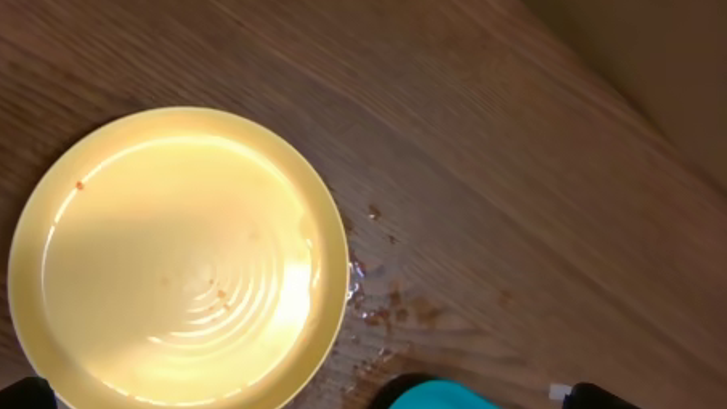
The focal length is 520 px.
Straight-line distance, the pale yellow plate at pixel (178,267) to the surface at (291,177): 3.4 inches.
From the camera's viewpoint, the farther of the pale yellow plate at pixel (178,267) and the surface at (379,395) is the surface at (379,395).
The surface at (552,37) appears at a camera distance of 18.4 inches.
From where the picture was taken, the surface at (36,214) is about 10.1 inches away.
